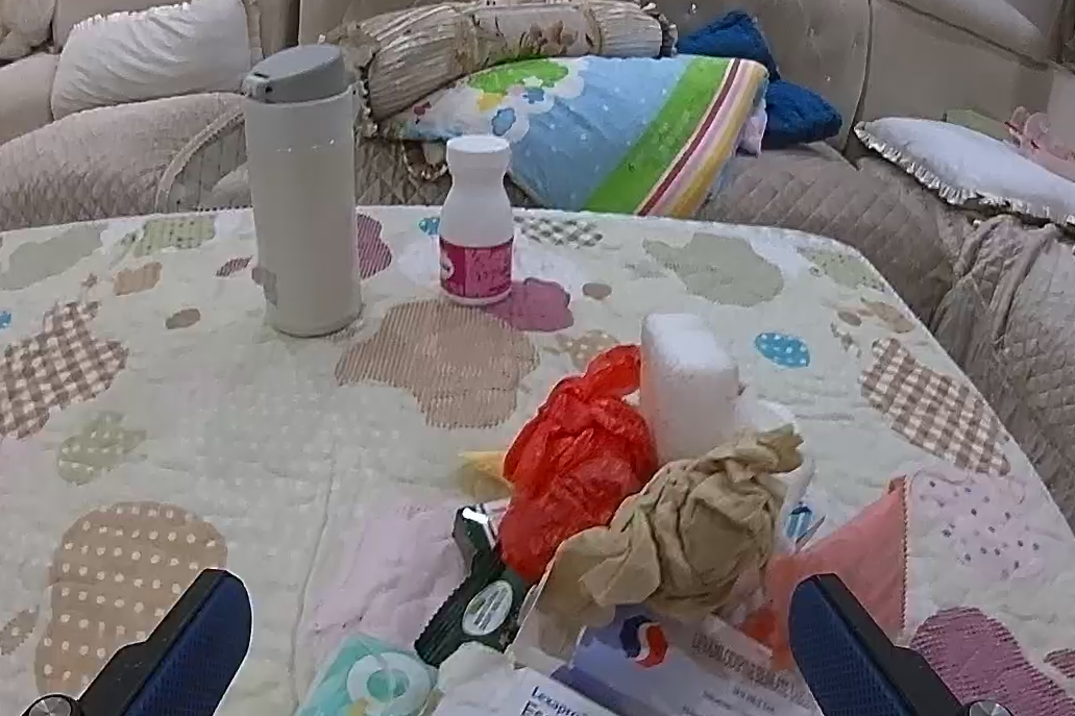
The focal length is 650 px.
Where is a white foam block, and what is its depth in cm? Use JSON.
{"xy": [688, 376], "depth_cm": 23.2}
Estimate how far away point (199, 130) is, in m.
1.17
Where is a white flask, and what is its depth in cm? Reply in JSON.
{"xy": [302, 194], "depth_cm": 32.9}
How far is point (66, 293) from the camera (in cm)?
41.7
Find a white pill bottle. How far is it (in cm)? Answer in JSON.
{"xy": [478, 220], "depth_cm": 39.4}
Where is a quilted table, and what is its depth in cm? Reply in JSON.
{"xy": [8, 475], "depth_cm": 27.5}
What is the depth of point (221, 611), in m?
0.10
